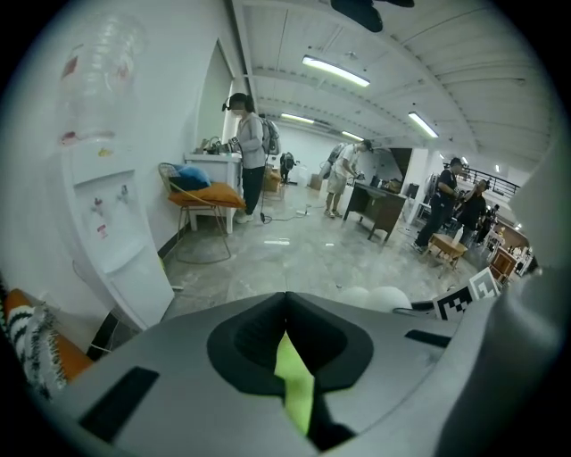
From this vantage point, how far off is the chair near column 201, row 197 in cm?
79 cm.

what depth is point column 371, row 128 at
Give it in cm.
Close to 386 cm.

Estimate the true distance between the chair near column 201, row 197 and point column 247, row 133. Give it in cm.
Best guess: 88 cm.

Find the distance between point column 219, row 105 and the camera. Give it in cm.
About 176 cm.

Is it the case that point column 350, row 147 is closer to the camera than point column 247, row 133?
no

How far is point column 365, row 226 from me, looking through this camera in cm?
It's 248 cm away.

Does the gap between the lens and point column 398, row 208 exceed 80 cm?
yes

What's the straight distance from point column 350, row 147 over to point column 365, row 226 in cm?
Just about 152 cm.

